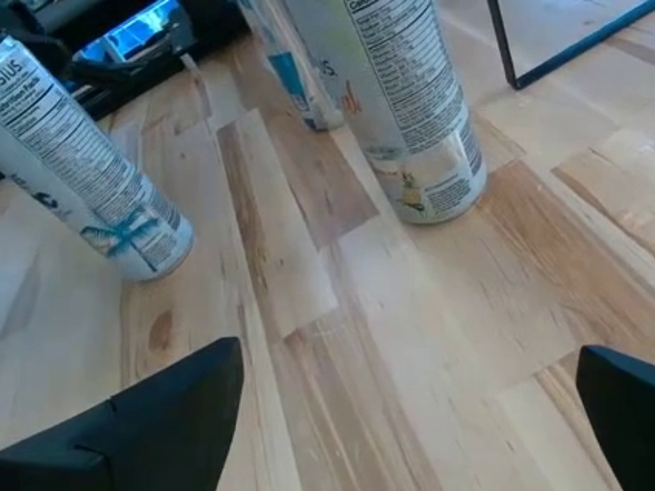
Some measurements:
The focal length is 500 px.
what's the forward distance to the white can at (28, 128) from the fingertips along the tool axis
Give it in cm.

17.9

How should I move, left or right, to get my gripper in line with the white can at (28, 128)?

left

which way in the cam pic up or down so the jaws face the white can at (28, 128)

up

